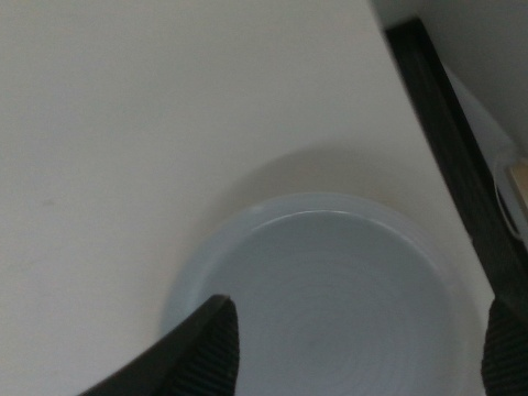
Operator: Do we move right or left to line up with the grey-blue bowl near [325, 287]?
Robot: Left.
Operator: What's the camera depth reading for the grey-blue bowl near [325, 287]?
Robot: 29 centimetres.
